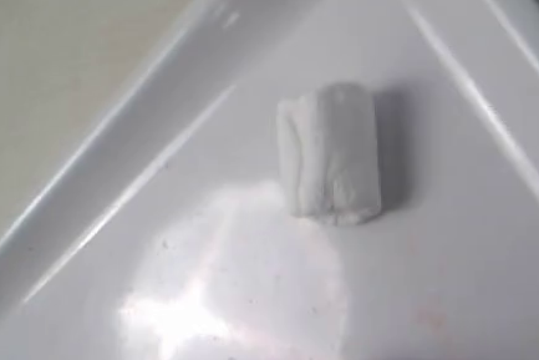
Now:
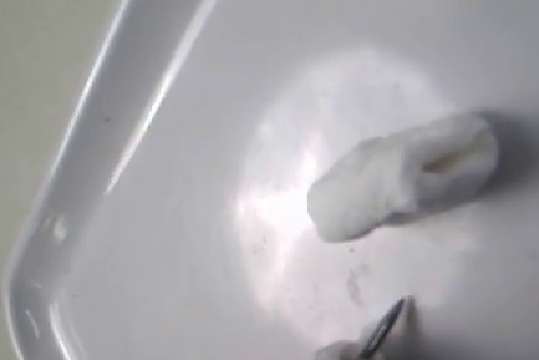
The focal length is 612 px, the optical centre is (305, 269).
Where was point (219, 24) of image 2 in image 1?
[148, 199]
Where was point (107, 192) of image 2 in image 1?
[15, 310]
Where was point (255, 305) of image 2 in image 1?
out of view
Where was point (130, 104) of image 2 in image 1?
[55, 241]
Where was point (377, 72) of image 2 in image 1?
[266, 264]
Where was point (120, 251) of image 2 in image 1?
out of view
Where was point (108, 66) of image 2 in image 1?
[43, 208]
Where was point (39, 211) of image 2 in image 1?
out of view
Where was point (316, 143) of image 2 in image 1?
[213, 305]
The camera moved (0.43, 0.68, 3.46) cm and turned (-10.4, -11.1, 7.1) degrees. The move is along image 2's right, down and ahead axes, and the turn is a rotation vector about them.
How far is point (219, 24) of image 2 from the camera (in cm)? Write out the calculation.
Match in image 1: (148, 199)
Lens distortion: small
Corrected for the turn = (148, 199) rotated by (10.4, 11.1, -7.1) degrees = (252, 100)
Parallax in y = 100 - 24 = 76 px
Pixels from centre = 100 - 269 = -169 px
Depth = (focal length * move down - pixels from centre * move ahead) / parallax = (612 * 0.68 - (-169) * 3.46) / 76 = (416.16 - (-584.74)) / 76 = 1000.9 / 76 = 13.2 cm
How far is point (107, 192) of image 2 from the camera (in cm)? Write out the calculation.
Match in image 1: (15, 310)
Lens distortion: small
Corrected for the turn = (15, 310) rotated by (10.4, 11.1, -7.1) degrees = (150, 226)
Parallax in x = 150 - 107 = 43 px
Pixels from centre = 150 - 305 = -155 px
Depth = (focal length * move right - pixels from centre * move ahead) / parallax = (612 * 0.43 - (-155) * 3.46) / 43 = (263.16 - (-536.3)) / 43 = 799.46 / 43 = 18.6 cm
